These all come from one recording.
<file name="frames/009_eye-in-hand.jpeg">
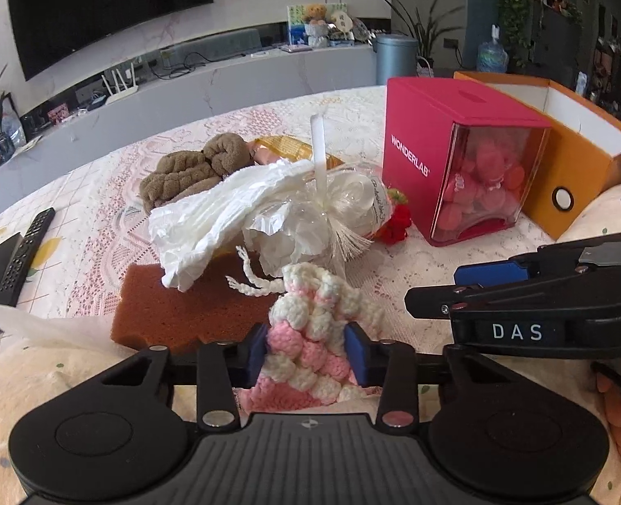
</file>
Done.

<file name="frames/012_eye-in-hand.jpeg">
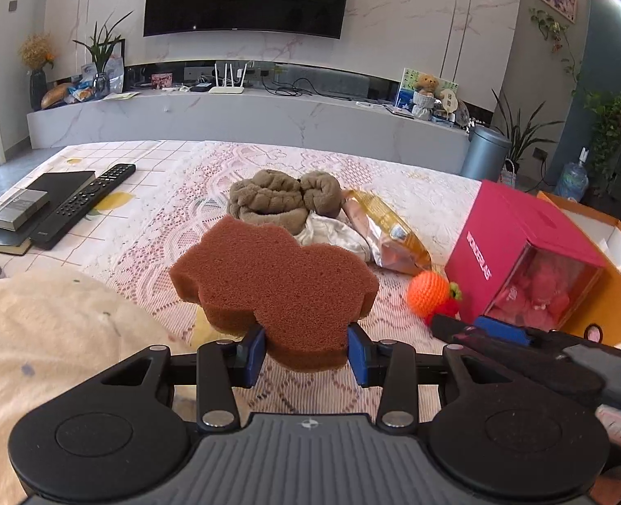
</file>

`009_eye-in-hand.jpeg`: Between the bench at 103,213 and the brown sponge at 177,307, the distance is 244 mm.
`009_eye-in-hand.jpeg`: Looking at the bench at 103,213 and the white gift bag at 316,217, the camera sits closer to the white gift bag.
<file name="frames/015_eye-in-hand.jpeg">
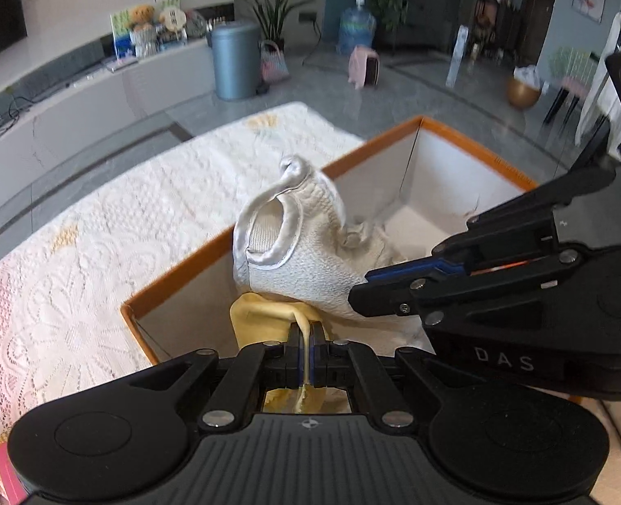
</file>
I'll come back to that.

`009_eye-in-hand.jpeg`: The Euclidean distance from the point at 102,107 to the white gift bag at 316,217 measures 1661 mm.
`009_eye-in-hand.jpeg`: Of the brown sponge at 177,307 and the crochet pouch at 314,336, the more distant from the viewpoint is the brown sponge.
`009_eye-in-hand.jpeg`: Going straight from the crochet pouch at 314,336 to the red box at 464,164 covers 167 mm.
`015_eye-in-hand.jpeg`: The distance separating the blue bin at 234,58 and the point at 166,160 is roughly 1158 mm.
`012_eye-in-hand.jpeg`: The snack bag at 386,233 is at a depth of 298 mm.
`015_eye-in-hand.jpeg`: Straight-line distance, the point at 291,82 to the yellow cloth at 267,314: 1728 mm.
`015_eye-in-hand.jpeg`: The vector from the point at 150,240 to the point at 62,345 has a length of 138 mm.
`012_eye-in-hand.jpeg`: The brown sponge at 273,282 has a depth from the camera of 152 mm.
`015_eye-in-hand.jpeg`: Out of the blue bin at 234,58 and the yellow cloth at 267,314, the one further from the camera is the blue bin.
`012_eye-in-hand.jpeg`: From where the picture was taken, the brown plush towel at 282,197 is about 313 mm away.
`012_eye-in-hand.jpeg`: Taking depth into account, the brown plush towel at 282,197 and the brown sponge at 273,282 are 176 mm apart.
